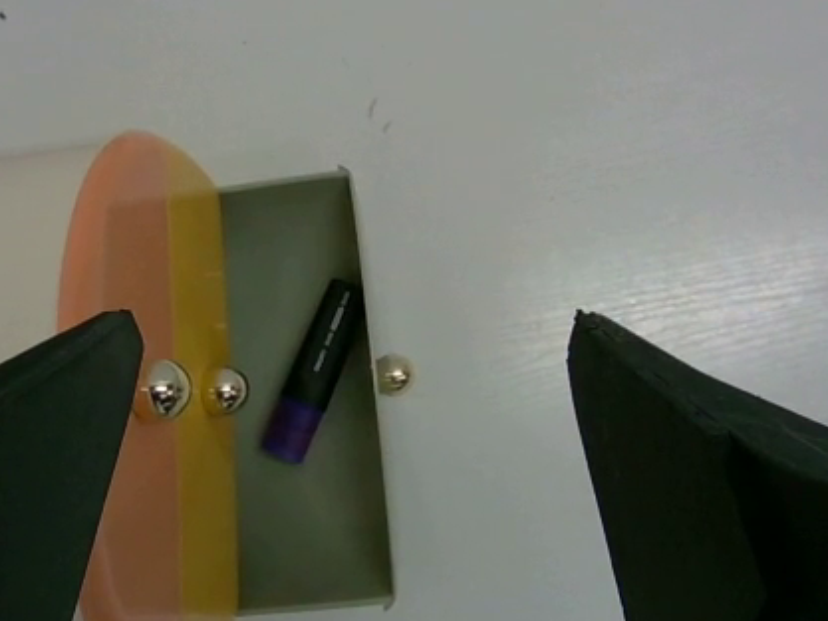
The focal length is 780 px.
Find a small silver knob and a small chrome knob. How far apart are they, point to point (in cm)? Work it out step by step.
Small silver knob: at (163, 395), depth ≈ 27.5 cm
Small chrome knob: at (229, 389), depth ≈ 34.7 cm
Offset in the image plane ≈ 1.5 cm
Depth offset = 34.7 - 27.5 = 7.2 cm
Total distance = √(offset in the image plane² + depth offset²) = √(1.5² + 7.2²) = 7.4 cm
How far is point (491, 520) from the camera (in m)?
0.46
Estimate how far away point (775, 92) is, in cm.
49.7
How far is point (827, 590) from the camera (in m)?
0.06
